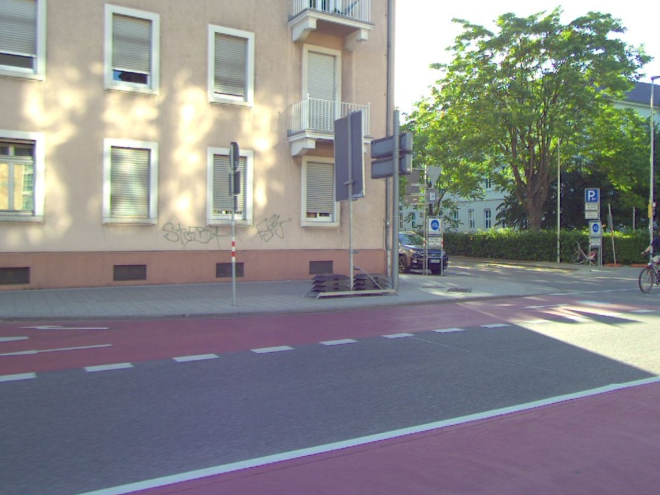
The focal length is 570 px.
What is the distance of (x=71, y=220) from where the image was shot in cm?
1435

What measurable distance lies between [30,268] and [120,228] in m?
2.35

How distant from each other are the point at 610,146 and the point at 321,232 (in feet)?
62.3

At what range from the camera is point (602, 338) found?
7.68 meters

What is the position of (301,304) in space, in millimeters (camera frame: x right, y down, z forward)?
(-562, 1067, 11206)

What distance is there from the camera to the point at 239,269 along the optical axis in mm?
16703

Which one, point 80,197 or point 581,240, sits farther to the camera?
point 581,240

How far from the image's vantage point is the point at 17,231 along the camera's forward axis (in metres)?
13.7

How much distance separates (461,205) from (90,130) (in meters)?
50.6

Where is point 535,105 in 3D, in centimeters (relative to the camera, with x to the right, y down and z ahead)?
(1167, -775, 3222)

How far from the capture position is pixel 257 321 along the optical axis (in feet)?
30.0

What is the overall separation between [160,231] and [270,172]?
3736mm

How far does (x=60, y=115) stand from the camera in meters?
14.1

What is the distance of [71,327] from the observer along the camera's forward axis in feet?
28.0

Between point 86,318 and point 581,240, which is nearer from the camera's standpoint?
point 86,318

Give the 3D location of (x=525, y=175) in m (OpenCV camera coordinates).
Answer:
(11.28, -4.00, 32.85)

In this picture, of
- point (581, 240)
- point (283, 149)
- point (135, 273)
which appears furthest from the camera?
point (581, 240)

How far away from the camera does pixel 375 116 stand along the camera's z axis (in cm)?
1898

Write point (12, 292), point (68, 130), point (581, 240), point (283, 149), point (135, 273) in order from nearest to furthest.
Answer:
1. point (12, 292)
2. point (68, 130)
3. point (135, 273)
4. point (283, 149)
5. point (581, 240)

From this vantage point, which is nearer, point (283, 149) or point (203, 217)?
point (203, 217)

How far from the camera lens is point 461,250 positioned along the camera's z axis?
124 feet

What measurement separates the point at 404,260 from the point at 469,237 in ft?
49.3

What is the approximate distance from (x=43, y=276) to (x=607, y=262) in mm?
23739
